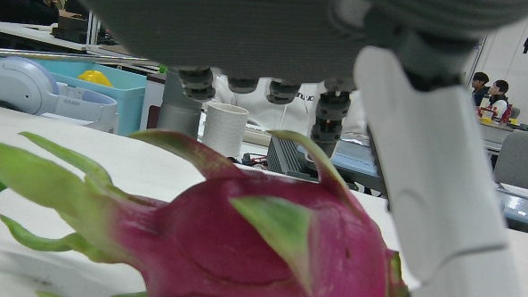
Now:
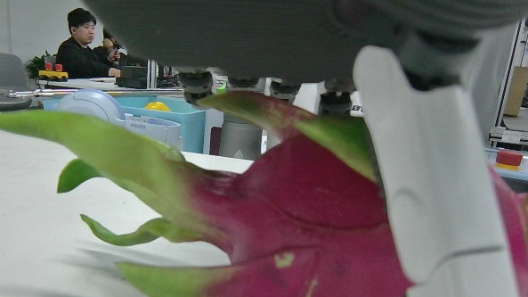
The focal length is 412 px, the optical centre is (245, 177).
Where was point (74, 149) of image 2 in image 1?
[0, 177]
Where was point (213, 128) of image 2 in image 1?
[151, 107]
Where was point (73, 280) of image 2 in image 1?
out of view
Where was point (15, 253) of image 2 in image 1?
out of view
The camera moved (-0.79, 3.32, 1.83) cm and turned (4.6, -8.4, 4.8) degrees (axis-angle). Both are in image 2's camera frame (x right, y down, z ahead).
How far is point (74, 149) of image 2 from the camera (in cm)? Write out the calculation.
In image 1: (0, 177)
Lens distortion: small
Corrected for the turn = (0, 177) rotated by (-4.6, 8.4, -4.8) degrees = (77, 226)
Parallax in y = 226 − 149 = 77 px
Pixels from centre = 226 − 177 = 49 px
Depth = (focal length × move down − pixels from centre × move ahead) ÷ parallax = (412 × 3.32 − 49 × 1.83) ÷ 77 = (1367.84 − 89.67) ÷ 77 = 1278.17 ÷ 77 = 16.6 cm
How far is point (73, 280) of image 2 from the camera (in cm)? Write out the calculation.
In image 1: out of view, so can't triangulate
Depth by eye ≈ 21.7 cm
